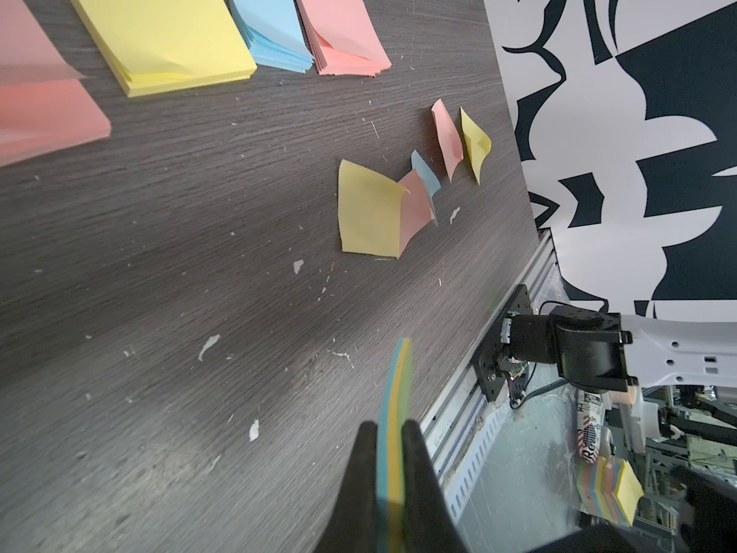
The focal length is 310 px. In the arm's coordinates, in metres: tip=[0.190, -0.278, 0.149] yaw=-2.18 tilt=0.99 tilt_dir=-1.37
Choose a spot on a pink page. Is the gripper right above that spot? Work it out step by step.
Pink page: at (447, 131)
Going straight down, the gripper lands at: (224, 385)
Offset right in the picture ≈ 0.236 m
Offset up in the picture ≈ 0.255 m
Picture right, in the arm's axes = (cos(yaw), sin(yaw)) = (cos(-2.18), sin(-2.18)) = (-0.572, -0.820)
Picture up, in the arm's axes = (-sin(yaw), cos(yaw)) = (0.820, -0.572)
Move = offset right × picture right + offset up × picture up = 0.236 × (-0.572, -0.820) + 0.255 × (0.820, -0.572) = (0.074, -0.339) m
Goal = tip + move = (0.190, -0.278) + (0.074, -0.339) = (0.264, -0.617) m
Length of the move = √(0.074² + (-0.339)²) = 0.347 m
Lined up (within 0.02 m)? 0.347 ≥ 0.02, so no
